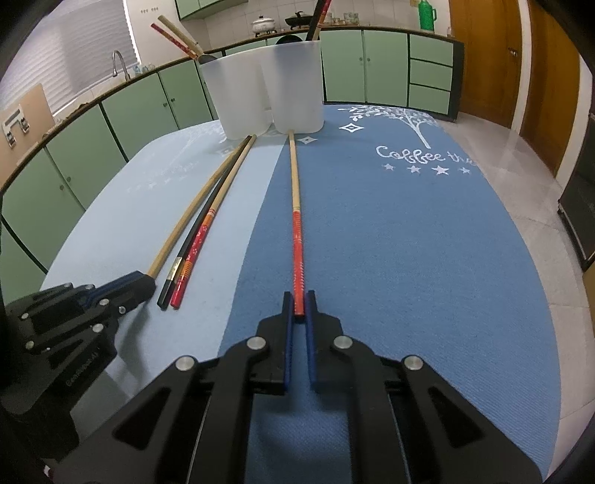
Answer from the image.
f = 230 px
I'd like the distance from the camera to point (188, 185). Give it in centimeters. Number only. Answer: 22.9
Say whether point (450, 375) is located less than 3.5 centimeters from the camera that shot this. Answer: No.
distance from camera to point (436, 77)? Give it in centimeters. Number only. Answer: 120.8
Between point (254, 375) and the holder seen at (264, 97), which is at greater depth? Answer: holder seen at (264, 97)
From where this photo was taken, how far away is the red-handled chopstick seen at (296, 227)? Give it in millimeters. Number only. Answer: 158
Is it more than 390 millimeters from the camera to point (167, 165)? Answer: No.
